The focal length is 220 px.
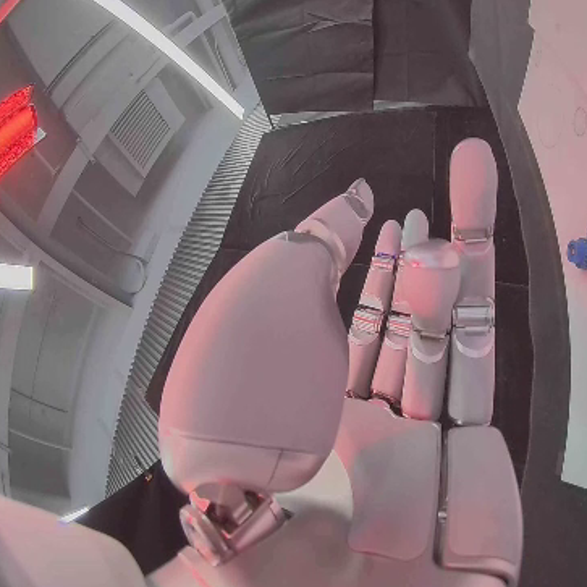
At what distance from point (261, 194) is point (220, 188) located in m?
0.579

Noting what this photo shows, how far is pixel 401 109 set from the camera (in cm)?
97.6

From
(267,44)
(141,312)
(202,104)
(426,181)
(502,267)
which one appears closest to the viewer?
(502,267)

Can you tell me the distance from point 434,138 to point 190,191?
6.422ft

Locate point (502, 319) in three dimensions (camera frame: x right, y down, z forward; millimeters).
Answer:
(682, 87, 519)

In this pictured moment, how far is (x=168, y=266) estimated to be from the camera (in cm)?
164.6

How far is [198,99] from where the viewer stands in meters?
2.032

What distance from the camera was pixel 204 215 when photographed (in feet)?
5.430

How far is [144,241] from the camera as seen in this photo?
1.724 m

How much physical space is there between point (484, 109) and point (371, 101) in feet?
2.148

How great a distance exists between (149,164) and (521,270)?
2.761 meters

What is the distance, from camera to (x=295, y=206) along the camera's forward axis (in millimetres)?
1126

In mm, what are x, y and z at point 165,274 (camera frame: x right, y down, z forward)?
(-1030, -106, 1628)

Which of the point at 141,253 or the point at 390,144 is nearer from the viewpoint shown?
the point at 390,144

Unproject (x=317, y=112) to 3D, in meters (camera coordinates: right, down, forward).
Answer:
(0.142, -1.002, 1.314)

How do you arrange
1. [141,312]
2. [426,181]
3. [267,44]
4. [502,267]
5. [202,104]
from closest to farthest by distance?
[502,267], [426,181], [267,44], [141,312], [202,104]

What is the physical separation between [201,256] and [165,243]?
0.551m

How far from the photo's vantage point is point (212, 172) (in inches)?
75.20

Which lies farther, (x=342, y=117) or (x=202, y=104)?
(x=202, y=104)

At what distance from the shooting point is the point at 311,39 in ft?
2.906

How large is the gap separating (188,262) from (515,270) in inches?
72.21

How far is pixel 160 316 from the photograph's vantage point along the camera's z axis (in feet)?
4.760

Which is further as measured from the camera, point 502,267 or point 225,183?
point 225,183
